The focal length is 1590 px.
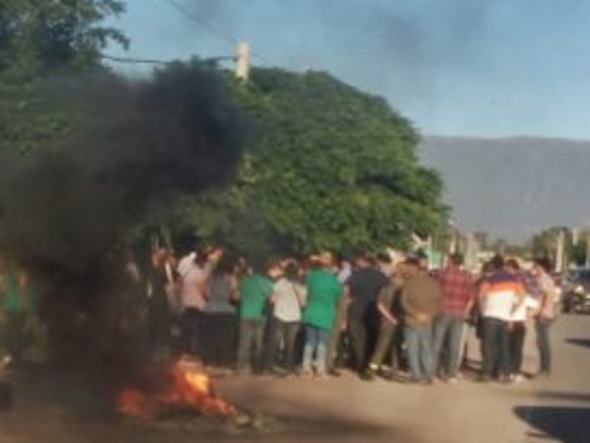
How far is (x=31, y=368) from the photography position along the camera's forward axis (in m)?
17.5

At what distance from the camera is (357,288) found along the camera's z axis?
68.7ft

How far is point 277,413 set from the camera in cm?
1561

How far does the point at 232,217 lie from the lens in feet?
72.9

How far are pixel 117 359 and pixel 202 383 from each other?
7.30 ft

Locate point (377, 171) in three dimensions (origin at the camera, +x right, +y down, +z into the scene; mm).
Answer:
(1779, -1075, 34539)

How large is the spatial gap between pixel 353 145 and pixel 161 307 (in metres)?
14.5

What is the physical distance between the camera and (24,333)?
17351 mm

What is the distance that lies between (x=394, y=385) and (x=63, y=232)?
531 cm

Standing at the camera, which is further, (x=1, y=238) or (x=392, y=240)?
(x=392, y=240)

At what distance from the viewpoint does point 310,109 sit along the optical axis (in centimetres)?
3376

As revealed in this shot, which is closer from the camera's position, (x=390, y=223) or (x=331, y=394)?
(x=331, y=394)

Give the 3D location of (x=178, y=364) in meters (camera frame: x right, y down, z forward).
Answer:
(-1.16, 1.41, 15.76)

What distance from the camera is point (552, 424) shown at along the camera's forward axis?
52.3 feet

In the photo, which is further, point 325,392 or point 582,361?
point 582,361

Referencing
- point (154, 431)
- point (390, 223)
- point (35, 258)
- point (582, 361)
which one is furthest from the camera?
point (390, 223)

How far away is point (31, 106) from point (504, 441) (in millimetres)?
8017

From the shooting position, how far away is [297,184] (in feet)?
107

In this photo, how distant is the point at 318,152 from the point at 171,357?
15.2 m

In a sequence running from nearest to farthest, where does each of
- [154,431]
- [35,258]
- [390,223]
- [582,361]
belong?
[154,431]
[35,258]
[582,361]
[390,223]

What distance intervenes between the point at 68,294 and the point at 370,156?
18.3 metres

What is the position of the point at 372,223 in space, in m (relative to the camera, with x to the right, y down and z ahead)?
(1.67, 0.05, 34.23)

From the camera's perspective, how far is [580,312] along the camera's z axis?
51.6 meters
